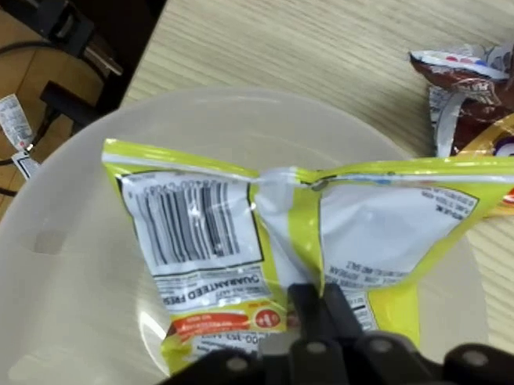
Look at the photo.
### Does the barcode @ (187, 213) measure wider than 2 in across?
no

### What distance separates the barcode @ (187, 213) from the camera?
6.7 in

